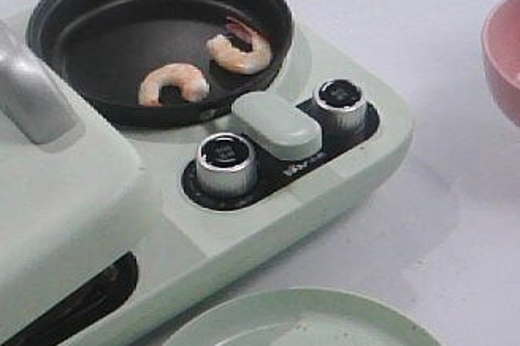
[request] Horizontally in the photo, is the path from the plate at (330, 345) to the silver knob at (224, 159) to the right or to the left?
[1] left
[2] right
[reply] [1] left
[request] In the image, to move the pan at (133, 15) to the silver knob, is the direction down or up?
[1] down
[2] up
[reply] [1] down
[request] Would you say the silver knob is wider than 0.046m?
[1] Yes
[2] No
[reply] [2] No
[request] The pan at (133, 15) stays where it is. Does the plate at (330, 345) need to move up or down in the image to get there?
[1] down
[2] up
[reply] [2] up
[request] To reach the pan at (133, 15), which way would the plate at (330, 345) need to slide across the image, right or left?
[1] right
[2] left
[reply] [2] left
